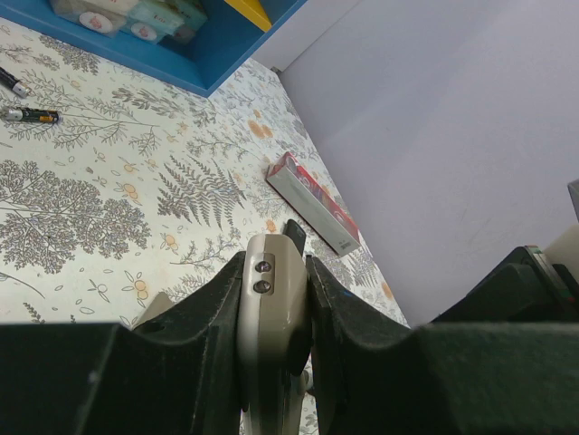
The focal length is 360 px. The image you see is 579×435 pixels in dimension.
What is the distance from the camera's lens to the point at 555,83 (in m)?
0.63

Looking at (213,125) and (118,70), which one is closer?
(118,70)

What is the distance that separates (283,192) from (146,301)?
31.3 centimetres

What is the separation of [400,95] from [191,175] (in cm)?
56.3

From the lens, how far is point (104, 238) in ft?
0.92

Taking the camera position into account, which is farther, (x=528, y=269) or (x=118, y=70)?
(x=118, y=70)

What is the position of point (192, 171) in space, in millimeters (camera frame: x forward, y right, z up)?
(412, -105, 57)

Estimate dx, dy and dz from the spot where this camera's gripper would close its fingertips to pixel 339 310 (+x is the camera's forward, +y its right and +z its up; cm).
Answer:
(-6.2, 1.6, -0.4)

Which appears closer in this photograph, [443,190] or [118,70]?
[118,70]

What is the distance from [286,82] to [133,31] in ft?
1.83

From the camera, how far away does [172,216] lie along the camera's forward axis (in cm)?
35.2

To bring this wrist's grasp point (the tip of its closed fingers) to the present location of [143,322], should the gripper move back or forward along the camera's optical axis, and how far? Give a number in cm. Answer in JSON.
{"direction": "forward", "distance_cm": 11.6}

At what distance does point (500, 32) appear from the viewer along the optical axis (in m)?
0.68

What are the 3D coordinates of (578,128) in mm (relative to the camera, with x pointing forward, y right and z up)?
(612, 517, 161)

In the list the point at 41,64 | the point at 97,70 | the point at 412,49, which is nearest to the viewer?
the point at 41,64

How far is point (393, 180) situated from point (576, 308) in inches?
25.98

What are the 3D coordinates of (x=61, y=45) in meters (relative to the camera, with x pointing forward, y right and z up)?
(0.348, -0.220, 0.174)

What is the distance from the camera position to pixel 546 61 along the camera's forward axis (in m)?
0.64

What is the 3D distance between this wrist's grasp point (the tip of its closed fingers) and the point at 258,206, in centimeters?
34.6

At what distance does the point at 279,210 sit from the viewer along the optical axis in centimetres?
53.1

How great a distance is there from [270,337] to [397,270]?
0.74m

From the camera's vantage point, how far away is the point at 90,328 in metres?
0.03

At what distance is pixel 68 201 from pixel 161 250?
8.5 centimetres

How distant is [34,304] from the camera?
0.22 m

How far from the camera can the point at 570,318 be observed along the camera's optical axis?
14.4 centimetres

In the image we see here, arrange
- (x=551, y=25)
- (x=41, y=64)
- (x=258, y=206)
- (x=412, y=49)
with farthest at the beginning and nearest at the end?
(x=412, y=49)
(x=551, y=25)
(x=258, y=206)
(x=41, y=64)

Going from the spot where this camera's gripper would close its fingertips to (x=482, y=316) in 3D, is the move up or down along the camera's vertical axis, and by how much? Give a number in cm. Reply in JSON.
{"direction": "down", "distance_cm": 2.7}
